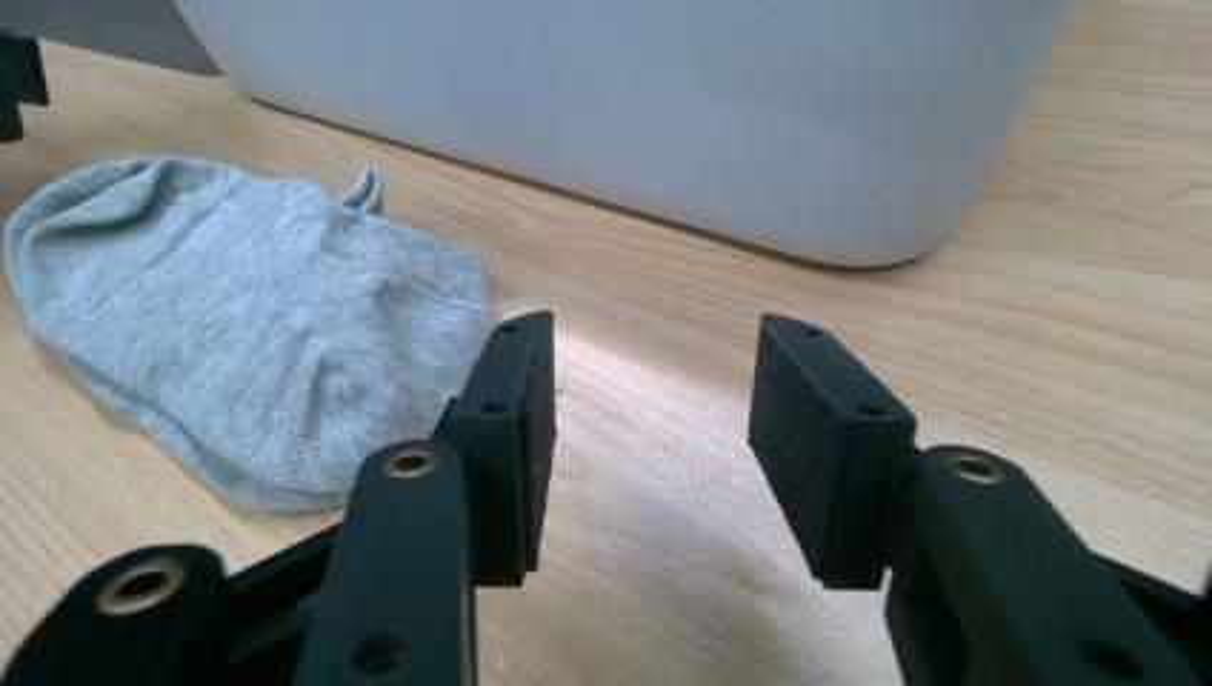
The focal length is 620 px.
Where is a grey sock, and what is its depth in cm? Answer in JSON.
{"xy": [267, 321], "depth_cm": 15.9}
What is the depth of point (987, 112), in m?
0.123
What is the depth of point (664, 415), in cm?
14.3
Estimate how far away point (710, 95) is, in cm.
13.8
